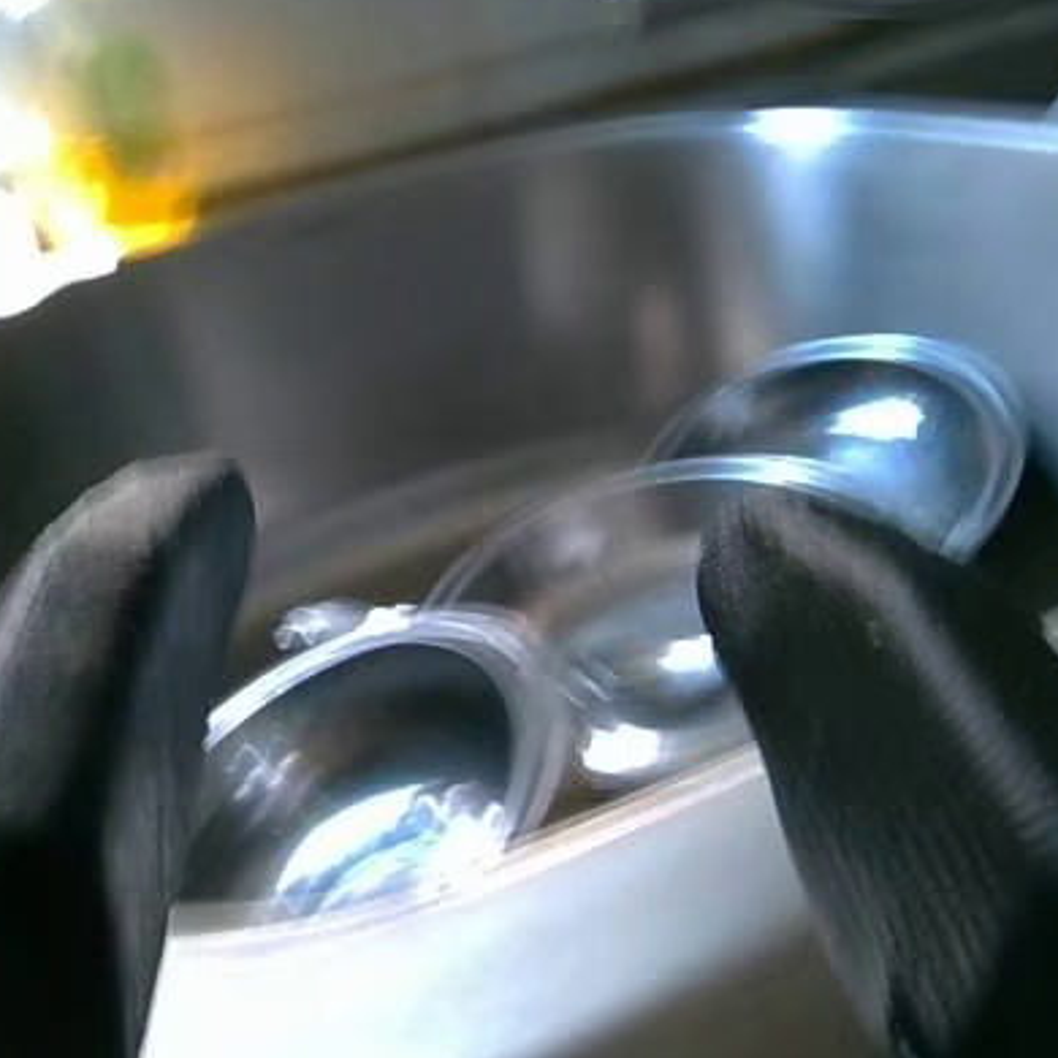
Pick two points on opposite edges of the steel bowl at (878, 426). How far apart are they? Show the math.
True span ≈ 13.3 cm
Opposite edges: (732, 381), (1022, 472)
Span in the image = √((1022 - 732)² + (472 - 381)²) = 304 px
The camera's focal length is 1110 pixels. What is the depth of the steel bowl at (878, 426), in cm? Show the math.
Distance = focal length · true span / span in the image = 1110 · 13.3 / 304 = 48.6 cm
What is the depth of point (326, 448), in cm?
58.6
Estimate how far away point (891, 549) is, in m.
0.082
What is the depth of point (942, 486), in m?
0.477
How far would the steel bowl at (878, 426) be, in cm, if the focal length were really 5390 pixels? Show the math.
Distance = focal length · true span / span in the image = 5390 · 13.3 / 304 = 235.8 cm
